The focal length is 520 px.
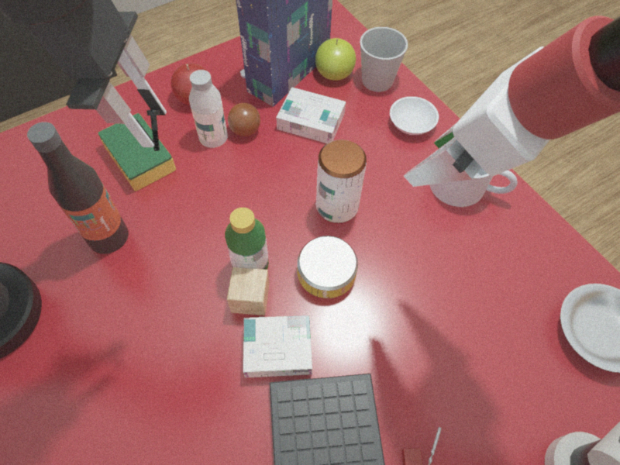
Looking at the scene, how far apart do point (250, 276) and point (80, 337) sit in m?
0.24

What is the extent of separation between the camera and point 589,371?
26.90 inches

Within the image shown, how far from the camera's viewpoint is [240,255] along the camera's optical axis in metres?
0.68

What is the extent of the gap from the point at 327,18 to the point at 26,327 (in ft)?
2.20

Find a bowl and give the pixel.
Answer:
(414, 115)

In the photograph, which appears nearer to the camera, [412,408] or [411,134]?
[412,408]

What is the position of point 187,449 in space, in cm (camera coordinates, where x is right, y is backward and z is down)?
(-14.8, -62.8, 26.2)

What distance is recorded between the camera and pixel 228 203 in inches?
31.77

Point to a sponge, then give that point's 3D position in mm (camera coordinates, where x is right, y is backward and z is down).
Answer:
[136, 156], at (-269, -804, -117)

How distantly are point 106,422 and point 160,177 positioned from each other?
1.215 feet

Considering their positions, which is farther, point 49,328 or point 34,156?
point 34,156

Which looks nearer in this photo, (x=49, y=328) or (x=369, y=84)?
(x=49, y=328)

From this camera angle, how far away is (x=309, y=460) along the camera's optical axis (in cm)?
60.8

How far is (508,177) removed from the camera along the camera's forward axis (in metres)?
0.76

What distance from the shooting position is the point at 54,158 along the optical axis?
0.59m

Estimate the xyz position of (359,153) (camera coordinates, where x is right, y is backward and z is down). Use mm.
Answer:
(67, -706, -108)

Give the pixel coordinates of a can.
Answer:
(339, 180)

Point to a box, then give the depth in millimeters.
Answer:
(277, 346), 666 millimeters

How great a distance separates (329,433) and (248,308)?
0.623ft

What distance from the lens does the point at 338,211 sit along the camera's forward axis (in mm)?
761

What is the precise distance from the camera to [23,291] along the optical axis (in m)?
0.69
